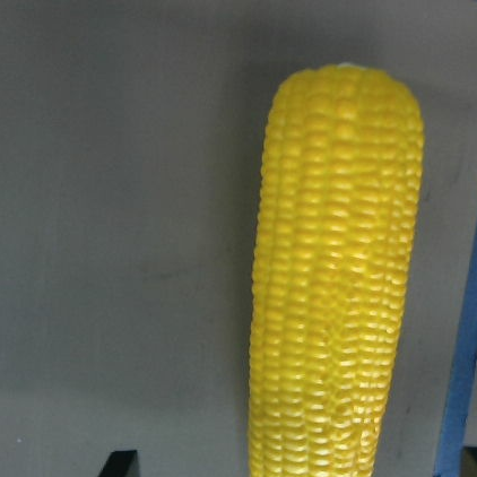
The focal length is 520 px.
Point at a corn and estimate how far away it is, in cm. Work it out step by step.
Pixel: (343, 146)
Edges: (253, 299), (401, 311)
Size in pixels = √((401 − 253)² + (311 − 299)²) = 148 px
True size ≈ 4.6 cm
Distance = focal length × true size ÷ size in pixels = 520 × 4.6 ÷ 148 = 16.2 cm
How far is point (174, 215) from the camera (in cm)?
19.0
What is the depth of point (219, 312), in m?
0.194
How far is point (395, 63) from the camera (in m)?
0.192
